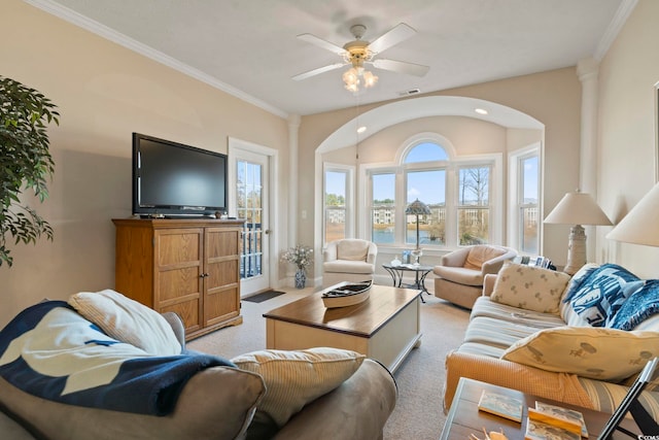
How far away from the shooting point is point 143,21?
8.93ft

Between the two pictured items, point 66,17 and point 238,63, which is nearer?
point 66,17

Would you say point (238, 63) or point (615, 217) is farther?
point (238, 63)

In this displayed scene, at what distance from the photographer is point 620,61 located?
8.93 feet

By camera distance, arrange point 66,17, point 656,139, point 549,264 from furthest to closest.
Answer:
point 549,264 > point 66,17 > point 656,139

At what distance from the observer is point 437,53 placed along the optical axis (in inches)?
129

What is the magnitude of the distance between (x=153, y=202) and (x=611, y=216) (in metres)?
4.17

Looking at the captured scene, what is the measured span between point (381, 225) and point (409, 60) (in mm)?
3054

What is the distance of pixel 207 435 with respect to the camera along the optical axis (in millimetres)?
561

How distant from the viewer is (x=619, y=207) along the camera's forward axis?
2.72 meters

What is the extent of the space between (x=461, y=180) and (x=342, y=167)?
2.06m

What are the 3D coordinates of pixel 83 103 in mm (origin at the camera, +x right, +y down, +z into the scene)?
(-2110, -1000, 2742)

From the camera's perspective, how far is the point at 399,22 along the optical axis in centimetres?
273

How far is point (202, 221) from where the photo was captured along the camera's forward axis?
119 inches

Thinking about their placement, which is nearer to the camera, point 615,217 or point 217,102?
point 615,217

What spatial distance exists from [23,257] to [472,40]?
4.22 meters

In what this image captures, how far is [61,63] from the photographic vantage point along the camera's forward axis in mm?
2600

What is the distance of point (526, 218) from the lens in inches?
182

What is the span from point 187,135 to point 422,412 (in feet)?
11.5

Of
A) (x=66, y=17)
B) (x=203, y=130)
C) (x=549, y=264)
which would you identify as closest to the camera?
(x=66, y=17)

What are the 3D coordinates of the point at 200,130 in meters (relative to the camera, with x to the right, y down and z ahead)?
(-1.54, -1.07, 3.80)

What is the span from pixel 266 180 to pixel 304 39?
2.84 meters

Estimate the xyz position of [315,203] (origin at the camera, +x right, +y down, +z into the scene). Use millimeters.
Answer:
(-231, -274, 5309)
